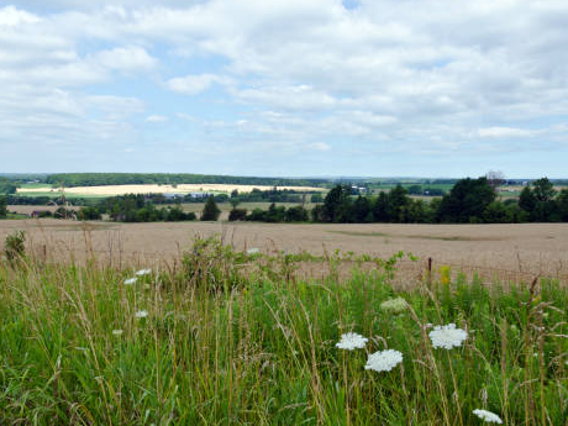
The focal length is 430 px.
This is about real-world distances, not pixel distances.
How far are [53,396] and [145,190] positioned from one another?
60505 mm

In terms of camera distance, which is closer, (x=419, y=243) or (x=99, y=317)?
(x=99, y=317)

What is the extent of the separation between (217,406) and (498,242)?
28871mm

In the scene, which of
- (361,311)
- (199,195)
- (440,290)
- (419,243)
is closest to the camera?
(361,311)

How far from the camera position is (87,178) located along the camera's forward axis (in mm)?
61051

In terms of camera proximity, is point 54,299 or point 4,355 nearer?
point 4,355

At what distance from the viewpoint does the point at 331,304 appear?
3.83 meters

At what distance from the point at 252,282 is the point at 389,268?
2300 mm

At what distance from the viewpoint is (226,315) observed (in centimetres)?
331

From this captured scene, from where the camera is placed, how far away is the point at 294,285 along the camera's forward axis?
4.78 meters

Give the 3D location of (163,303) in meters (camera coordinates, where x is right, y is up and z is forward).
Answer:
(-1.00, -0.75, 3.57)

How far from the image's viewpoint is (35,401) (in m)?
2.47

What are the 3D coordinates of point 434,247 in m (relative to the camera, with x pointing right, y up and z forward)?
(7.99, -1.85, 23.13)

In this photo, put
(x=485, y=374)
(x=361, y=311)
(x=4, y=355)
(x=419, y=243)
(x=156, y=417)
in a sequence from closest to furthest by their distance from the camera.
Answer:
(x=156, y=417), (x=485, y=374), (x=4, y=355), (x=361, y=311), (x=419, y=243)

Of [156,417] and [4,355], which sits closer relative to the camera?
[156,417]

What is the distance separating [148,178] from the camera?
71077mm

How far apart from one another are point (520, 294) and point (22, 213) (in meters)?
7.54

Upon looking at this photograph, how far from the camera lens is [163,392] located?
245 cm

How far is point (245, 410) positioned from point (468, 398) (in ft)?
3.86

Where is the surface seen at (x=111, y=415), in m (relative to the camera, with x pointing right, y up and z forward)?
(-0.93, -1.09, 2.30)

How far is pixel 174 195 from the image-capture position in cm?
6413

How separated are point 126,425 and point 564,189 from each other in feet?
188

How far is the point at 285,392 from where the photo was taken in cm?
249
